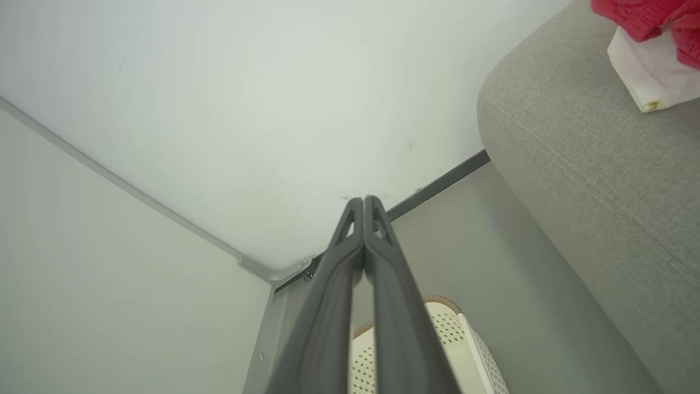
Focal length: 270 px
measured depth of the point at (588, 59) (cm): 25.3
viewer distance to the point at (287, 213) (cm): 94.9
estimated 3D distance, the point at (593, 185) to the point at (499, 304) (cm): 40.1
